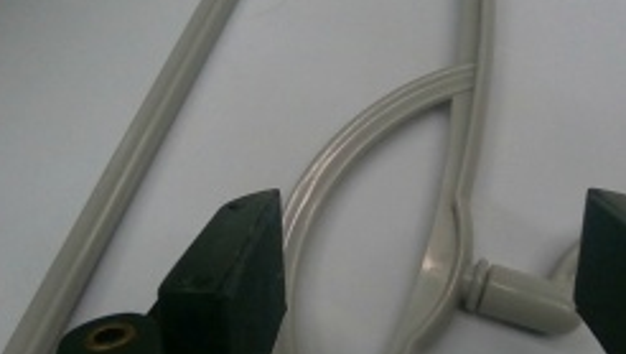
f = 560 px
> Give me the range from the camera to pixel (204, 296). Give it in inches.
2.8
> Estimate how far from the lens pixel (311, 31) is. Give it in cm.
18.2
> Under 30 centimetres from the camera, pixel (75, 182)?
Yes.
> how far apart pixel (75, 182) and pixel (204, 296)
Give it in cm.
12.2
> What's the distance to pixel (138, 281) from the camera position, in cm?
16.2
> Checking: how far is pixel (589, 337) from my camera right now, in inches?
5.3
